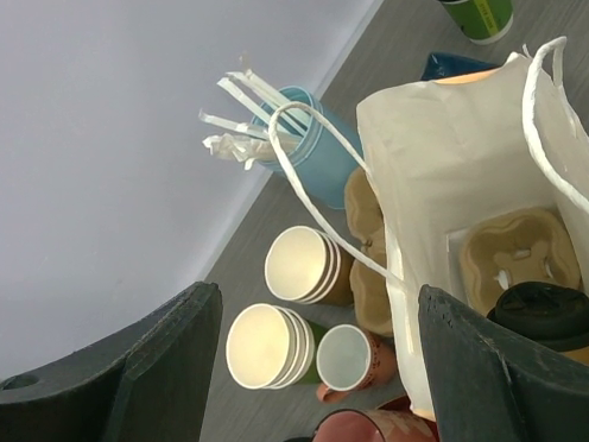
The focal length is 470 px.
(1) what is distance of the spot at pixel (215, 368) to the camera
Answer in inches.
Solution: 28.3
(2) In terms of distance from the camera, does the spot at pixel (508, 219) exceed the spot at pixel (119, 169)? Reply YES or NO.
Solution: NO
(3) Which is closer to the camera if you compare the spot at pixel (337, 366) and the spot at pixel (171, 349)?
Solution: spot at pixel (171, 349)
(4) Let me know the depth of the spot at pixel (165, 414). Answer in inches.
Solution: 3.9
